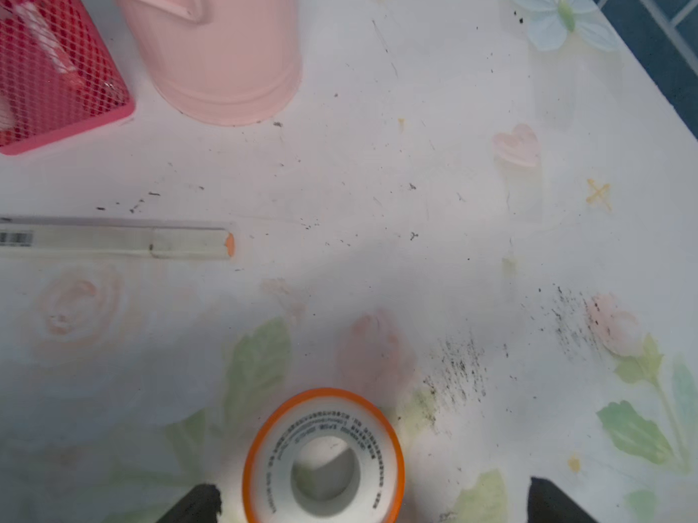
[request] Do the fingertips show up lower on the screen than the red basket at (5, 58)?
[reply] yes
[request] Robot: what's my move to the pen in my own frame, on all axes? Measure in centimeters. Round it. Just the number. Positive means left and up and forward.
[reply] [+14, +4, +10]
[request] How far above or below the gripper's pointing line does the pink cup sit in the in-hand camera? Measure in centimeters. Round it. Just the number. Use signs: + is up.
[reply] +11
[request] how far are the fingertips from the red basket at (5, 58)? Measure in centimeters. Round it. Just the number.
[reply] 21
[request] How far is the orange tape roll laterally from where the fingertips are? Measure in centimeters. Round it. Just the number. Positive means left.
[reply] +2
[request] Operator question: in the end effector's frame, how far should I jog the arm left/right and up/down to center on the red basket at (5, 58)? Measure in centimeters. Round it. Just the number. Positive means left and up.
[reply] [+15, +11]
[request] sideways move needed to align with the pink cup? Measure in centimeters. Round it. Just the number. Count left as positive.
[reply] +7
